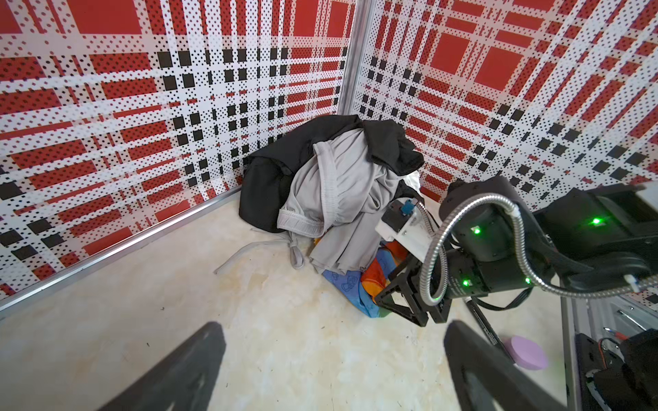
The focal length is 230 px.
Could you work out how far sideways the hand has to go to line up with the rainbow cloth at pixel (373, 273)?

3 inches to the right, roughly.

how far till the fingertips are even with the rainbow cloth at pixel (373, 273)

9 inches along the approach axis.

